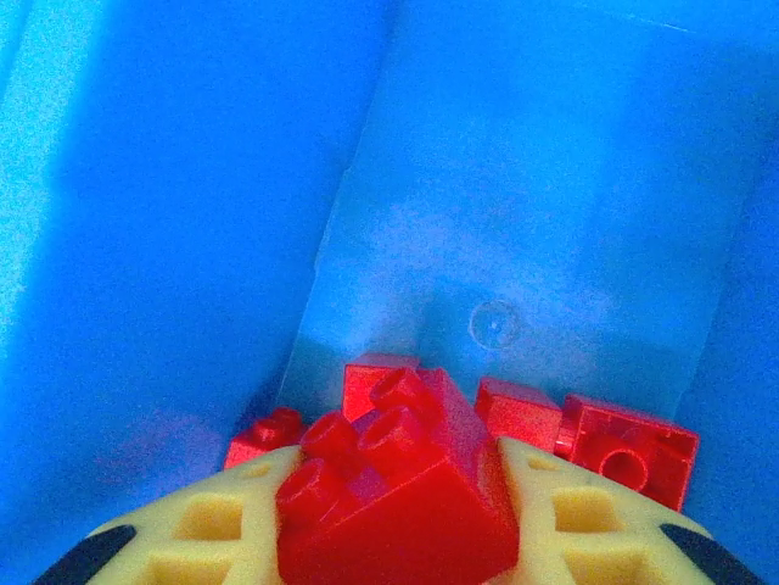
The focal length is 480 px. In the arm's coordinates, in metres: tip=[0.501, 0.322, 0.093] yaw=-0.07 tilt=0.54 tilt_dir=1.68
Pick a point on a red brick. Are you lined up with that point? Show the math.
Red brick: pixel (396, 494)
Spot straight below the gripper: (396, 473)
Offset right in the picture ~ 0.003 m
Offset up in the picture ~ 0.003 m
Picture right, in the arm's axes = (cos(yaw), sin(yaw)) = (cos(-0.07), sin(-0.07)) = (0.998, -0.070)
Picture up, in the arm's axes = (-sin(yaw), cos(yaw)) = (0.070, 0.998)
Move = offset right * picture right + offset up * picture up = 0.003 * (0.998, -0.070) + 0.003 * (0.070, 0.998) = (0.003, 0.003) m
New position = tip + move = (0.501, 0.322) + (0.003, 0.003) = (0.504, 0.325) m
Length of the move = sqrt(0.003**2 + 0.003**2) = 0.004 m
Lined up (within 0.02 m)? 0.004 < 0.02, so yes
